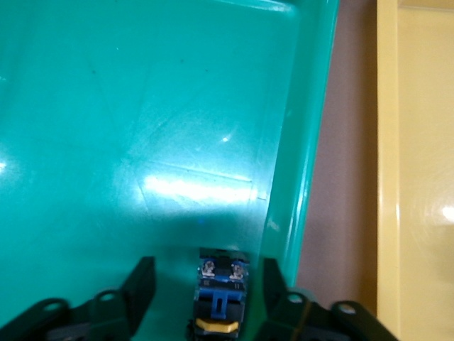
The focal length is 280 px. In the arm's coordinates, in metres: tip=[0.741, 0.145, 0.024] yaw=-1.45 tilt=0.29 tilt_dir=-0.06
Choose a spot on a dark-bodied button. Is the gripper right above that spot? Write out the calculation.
Dark-bodied button: at (220, 298)
Where the gripper would land: (210, 271)
Gap right in the picture ≈ 0.006 m
Gap up in the picture ≈ -0.014 m
Picture right, in the arm's axes = (cos(yaw), sin(yaw)) = (cos(-1.45), sin(-1.45)) = (0.121, -0.993)
Picture up, in the arm's axes = (-sin(yaw), cos(yaw)) = (0.993, 0.121)
Move = gap right · picture right + gap up · picture up = 0.006 · (0.121, -0.993) + (-0.014) · (0.993, 0.121) = (-0.013, -0.008) m
Target = tip + move = (0.741, 0.145) + (-0.013, -0.008) = (0.728, 0.137) m
Distance to move = √((-0.013)² + (-0.008)²) = 0.015 m
Lined up (within 0.02 m)? 0.015 < 0.02, so yes
